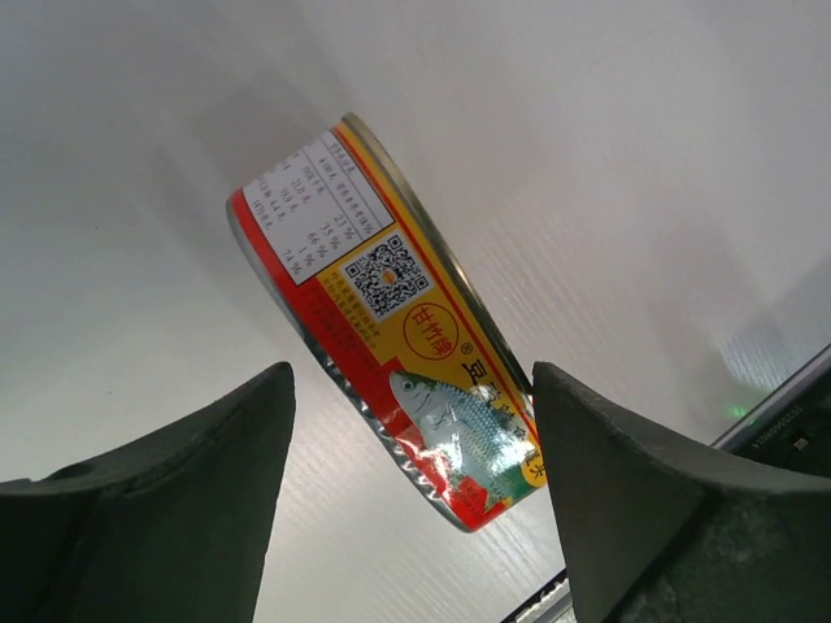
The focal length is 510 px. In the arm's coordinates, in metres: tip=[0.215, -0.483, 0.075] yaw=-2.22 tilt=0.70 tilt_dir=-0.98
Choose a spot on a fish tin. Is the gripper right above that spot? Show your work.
Fish tin: pixel (333, 227)
Where the gripper would land: (411, 375)
Offset right in the image ~ -0.022 m
Offset up in the image ~ 0.044 m
Image right, in the arm's axes = (cos(yaw), sin(yaw)) = (cos(-2.22), sin(-2.22)) = (-0.605, -0.797)
Image up, in the arm's axes = (-sin(yaw), cos(yaw)) = (0.797, -0.605)
Move = offset right * image right + offset up * image up = -0.022 * (-0.605, -0.797) + 0.044 * (0.797, -0.605) = (0.048, -0.009) m
Goal = tip + move = (0.215, -0.483) + (0.048, -0.009) = (0.263, -0.492) m
Length of the move = sqrt(0.048**2 + (-0.009)**2) = 0.049 m
Lined up (within 0.02 m)? 0.049 >= 0.02, so no
